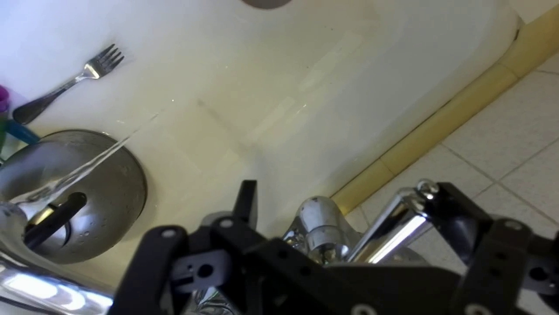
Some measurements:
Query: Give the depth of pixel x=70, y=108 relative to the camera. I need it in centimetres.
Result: about 48.9 cm
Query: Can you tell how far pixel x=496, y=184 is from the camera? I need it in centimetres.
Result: about 26.0 cm
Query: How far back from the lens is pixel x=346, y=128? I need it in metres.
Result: about 0.428 m
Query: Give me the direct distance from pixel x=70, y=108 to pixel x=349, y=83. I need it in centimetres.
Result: about 42.4 cm
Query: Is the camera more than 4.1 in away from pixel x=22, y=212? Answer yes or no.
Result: yes
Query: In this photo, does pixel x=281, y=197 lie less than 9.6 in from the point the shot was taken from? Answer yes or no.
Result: no
